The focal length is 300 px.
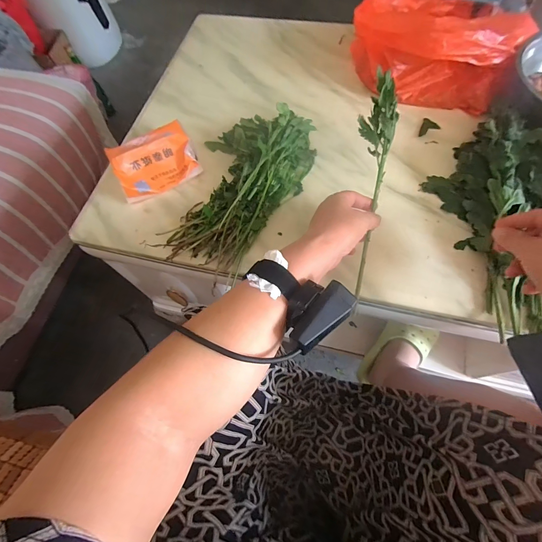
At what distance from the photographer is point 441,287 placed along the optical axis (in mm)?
406

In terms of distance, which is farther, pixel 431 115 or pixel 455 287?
pixel 431 115

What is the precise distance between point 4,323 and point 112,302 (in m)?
0.39

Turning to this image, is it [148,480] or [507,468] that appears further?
[507,468]

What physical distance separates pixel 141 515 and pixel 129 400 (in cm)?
6.8

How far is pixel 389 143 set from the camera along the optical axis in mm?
419

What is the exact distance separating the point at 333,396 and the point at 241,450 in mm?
227

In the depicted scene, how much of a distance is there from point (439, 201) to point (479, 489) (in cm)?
36.4

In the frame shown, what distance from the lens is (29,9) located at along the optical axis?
1.39 m

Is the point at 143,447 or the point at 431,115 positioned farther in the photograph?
the point at 431,115

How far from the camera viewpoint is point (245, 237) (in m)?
0.43

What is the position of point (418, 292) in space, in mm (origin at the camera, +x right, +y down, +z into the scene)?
(200, 29, 407)

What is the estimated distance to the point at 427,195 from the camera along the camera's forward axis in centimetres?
46.6

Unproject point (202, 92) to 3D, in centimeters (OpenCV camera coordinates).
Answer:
(-13.6, -35.1, 59.3)

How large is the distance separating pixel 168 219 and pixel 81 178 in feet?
2.15

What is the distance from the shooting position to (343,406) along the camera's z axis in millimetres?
486

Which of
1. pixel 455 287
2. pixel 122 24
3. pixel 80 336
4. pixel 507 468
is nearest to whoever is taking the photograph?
pixel 507 468

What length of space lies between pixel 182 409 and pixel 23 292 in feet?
2.76

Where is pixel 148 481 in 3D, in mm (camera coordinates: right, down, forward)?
(-79, 136, 194)

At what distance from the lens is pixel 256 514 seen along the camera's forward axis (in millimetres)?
364

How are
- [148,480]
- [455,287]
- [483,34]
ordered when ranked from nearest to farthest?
[148,480] → [455,287] → [483,34]

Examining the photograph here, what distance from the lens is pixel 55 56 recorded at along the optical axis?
151.1 cm

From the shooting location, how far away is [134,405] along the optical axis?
21.0cm
